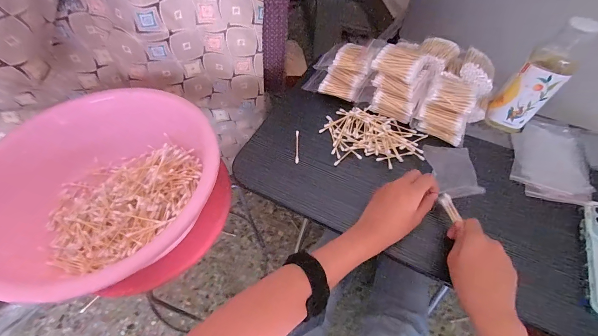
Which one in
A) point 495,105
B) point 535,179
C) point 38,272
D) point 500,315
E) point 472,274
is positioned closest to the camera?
point 500,315

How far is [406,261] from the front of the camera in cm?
39.9

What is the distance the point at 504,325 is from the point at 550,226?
213 millimetres

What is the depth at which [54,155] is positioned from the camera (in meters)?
0.467

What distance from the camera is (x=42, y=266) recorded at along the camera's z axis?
0.391 metres

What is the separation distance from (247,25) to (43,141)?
40.0 cm

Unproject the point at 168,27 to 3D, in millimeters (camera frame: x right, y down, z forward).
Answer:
(-224, -242, 475)

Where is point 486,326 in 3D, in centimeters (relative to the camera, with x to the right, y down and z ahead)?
(18.8, 15.9, 27.6)

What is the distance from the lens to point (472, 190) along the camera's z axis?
0.385m

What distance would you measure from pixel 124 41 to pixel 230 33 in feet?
0.611

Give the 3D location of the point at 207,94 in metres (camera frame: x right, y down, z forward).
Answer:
(-0.208, -0.167, 0.628)

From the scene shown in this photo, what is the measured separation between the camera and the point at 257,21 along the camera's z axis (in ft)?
1.704

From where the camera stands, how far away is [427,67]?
46.4cm

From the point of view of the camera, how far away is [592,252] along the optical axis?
361 mm

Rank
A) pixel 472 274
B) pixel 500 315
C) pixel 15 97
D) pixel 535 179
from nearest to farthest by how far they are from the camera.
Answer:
pixel 500 315, pixel 472 274, pixel 535 179, pixel 15 97

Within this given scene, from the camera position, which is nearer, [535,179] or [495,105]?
[535,179]

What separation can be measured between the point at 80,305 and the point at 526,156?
1.132 m

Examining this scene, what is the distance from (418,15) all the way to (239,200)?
3.172 feet

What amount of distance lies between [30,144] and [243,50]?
15.64 inches

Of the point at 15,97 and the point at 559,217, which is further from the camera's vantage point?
the point at 15,97

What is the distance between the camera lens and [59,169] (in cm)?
47.8

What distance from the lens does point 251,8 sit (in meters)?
0.502

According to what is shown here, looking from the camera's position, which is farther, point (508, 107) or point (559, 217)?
point (508, 107)
